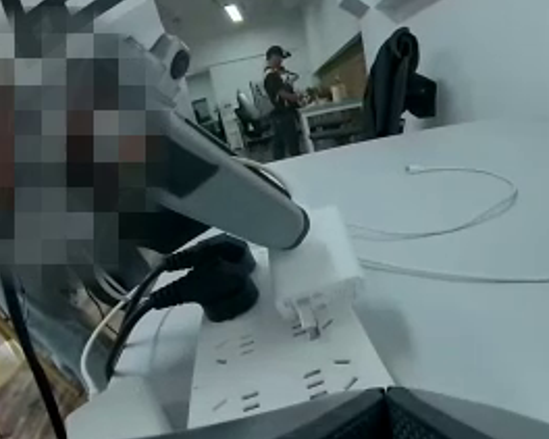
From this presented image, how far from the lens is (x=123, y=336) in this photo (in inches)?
9.39

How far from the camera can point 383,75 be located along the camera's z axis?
60.65 inches

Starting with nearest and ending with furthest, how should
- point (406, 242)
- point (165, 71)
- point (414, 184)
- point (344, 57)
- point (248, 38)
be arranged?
point (165, 71) → point (406, 242) → point (414, 184) → point (344, 57) → point (248, 38)

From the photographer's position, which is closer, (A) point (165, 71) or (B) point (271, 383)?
(B) point (271, 383)

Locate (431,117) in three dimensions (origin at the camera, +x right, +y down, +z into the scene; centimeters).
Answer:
(94.2, -66.6, 174.1)

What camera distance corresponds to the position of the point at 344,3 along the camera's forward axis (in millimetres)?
2367

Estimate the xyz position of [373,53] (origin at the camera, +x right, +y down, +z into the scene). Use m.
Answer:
(0.784, -1.498, 2.519)

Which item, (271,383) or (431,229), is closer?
(271,383)

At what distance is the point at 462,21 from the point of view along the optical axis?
4.162 feet

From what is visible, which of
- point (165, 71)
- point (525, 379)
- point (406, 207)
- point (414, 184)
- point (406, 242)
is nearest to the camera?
point (525, 379)

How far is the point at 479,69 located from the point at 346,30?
2637 millimetres

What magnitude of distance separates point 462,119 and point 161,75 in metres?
1.785

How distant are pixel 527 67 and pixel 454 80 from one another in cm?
63.9

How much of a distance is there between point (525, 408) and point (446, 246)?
0.538 feet

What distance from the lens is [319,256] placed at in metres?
0.165

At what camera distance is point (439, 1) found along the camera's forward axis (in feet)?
4.703

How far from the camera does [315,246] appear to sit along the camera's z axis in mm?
171

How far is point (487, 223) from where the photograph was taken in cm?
24.9

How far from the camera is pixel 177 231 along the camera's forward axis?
199 mm

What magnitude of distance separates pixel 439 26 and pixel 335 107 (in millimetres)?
2384

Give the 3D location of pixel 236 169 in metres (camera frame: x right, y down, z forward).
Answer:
(-0.018, -0.023, 0.152)

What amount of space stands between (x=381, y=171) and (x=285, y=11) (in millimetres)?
5805

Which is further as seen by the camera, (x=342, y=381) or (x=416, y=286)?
(x=416, y=286)
